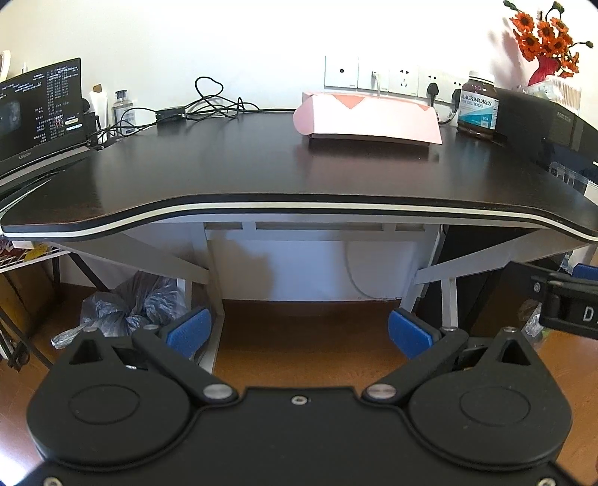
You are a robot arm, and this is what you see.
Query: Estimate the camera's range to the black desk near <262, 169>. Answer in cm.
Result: Its depth is about 23.4 centimeters.
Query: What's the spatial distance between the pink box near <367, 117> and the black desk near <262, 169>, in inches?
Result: I'd say 6.7 inches.
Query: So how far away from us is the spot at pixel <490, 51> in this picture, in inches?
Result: Maybe 21.5 inches.
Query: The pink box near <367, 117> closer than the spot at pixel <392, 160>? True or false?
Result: false
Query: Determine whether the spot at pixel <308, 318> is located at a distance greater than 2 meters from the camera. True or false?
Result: false
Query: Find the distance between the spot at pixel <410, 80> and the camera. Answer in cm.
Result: I'd say 62.6 centimeters.
